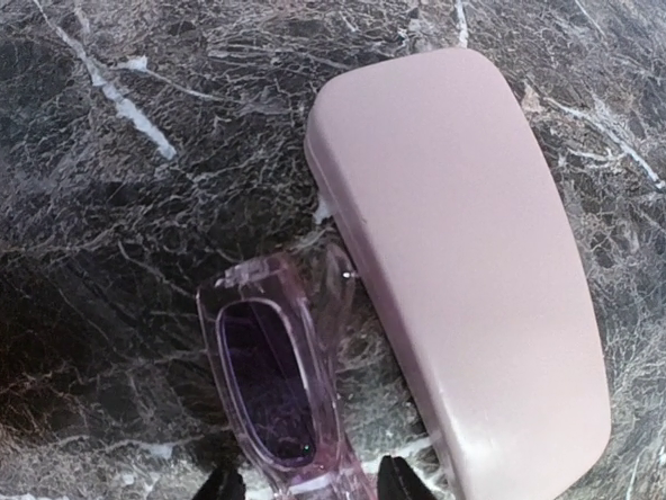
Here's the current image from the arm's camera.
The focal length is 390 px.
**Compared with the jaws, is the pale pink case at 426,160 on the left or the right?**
right

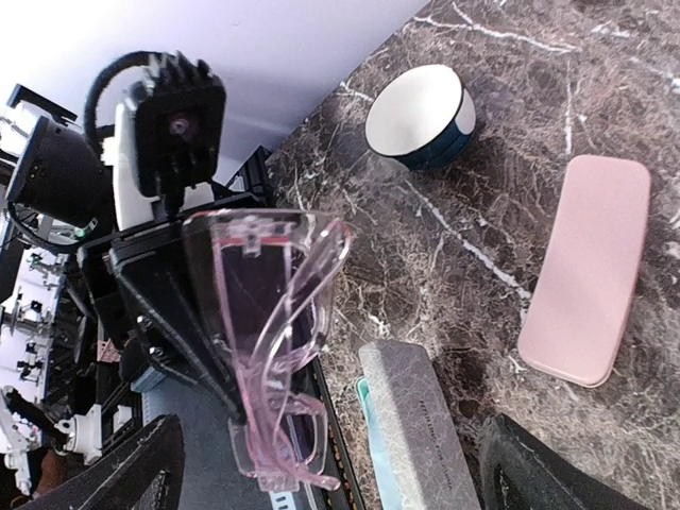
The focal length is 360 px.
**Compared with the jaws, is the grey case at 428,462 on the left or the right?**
right

